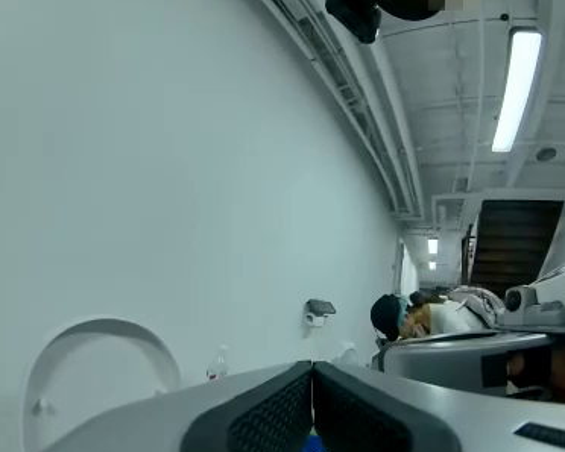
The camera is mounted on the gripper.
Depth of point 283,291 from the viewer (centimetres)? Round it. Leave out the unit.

118

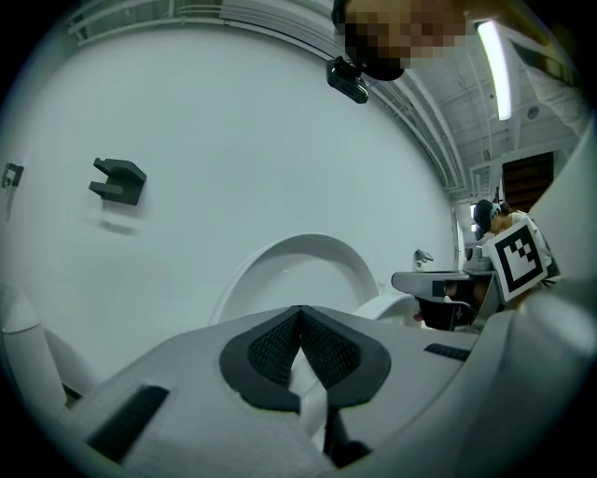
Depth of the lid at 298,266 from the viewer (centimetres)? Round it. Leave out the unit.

24

